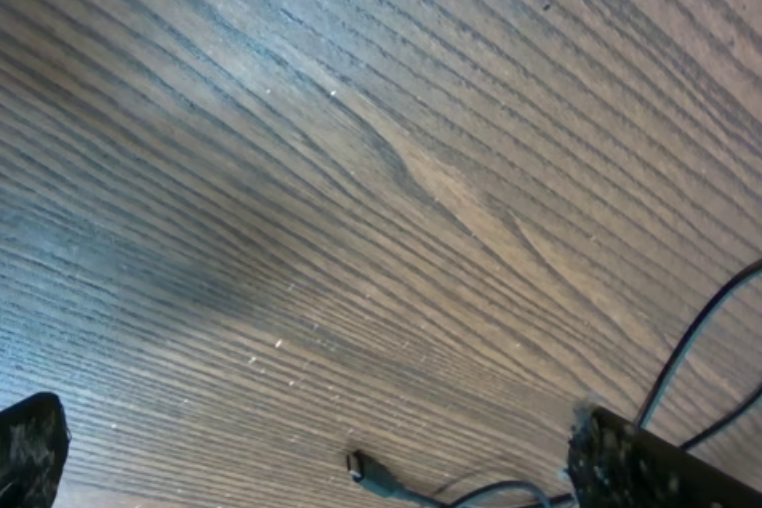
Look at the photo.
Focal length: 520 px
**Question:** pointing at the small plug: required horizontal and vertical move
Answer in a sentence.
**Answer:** The horizontal and vertical correction to target the small plug is 1.9 centimetres right and 12.0 centimetres down.

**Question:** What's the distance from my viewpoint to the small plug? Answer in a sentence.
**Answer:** Seen from the camera, the small plug lies at a depth of 22.9 centimetres.

